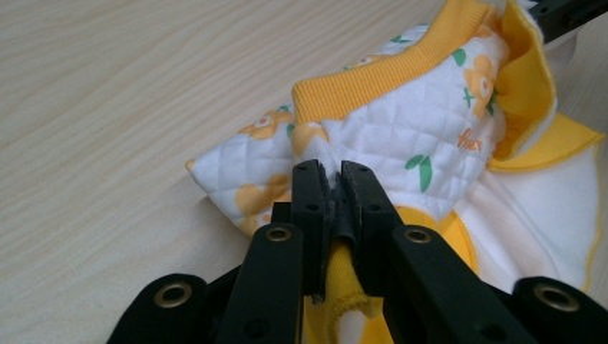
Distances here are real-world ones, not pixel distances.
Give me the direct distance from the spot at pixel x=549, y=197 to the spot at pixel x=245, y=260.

Straight line: 0.201 m.

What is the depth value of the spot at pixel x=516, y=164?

That's 0.189 m.

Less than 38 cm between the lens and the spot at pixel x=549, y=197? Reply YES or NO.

YES

